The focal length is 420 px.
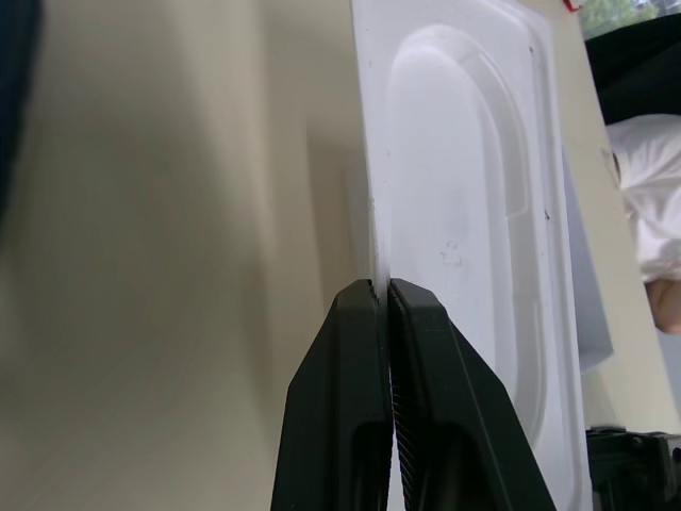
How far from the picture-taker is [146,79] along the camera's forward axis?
132 millimetres

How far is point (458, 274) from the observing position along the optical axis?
141 millimetres

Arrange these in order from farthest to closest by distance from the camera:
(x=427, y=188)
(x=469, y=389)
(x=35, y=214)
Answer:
(x=427, y=188), (x=35, y=214), (x=469, y=389)

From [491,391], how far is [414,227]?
0.241 feet

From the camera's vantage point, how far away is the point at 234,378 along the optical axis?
0.432 ft

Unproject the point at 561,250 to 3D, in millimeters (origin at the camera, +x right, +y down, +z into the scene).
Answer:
(86, -3, 162)

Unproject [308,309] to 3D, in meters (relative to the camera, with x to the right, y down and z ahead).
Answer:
(-0.012, 0.019, 0.158)

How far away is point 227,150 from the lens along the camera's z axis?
5.87 inches

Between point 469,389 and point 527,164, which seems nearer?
point 469,389

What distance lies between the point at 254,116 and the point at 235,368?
0.308 feet

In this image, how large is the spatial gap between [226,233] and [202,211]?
0.035ft

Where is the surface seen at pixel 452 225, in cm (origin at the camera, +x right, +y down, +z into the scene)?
(3.8, -1.2, 14.2)

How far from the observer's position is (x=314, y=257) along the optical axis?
0.17 m

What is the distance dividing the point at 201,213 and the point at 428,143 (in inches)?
3.09

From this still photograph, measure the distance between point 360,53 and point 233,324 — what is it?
0.294 ft

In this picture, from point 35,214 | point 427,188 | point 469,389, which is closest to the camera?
point 469,389

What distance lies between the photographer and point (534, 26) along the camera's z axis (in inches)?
6.49

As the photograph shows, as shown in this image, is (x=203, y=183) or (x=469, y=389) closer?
(x=469, y=389)

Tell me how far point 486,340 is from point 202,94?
13.2 cm

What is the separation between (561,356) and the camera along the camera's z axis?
0.513ft

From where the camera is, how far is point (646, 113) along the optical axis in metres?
0.81

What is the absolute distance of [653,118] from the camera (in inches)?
31.33

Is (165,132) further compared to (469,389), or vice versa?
(165,132)
